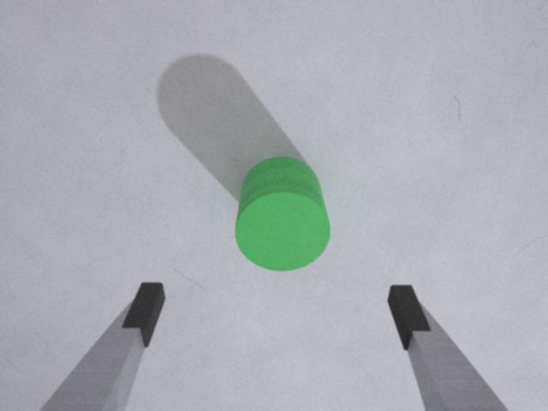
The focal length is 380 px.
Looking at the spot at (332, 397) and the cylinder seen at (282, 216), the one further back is the spot at (332, 397).
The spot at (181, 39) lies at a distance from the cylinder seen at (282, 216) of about 98 mm.
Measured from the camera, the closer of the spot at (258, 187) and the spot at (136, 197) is the spot at (258, 187).
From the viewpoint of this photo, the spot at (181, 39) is 185 mm away.
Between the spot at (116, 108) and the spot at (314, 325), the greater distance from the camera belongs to the spot at (314, 325).
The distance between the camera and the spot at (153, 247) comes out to 245 mm.
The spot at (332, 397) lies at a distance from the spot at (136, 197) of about 232 mm.
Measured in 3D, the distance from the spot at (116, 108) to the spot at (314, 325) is 196 mm.
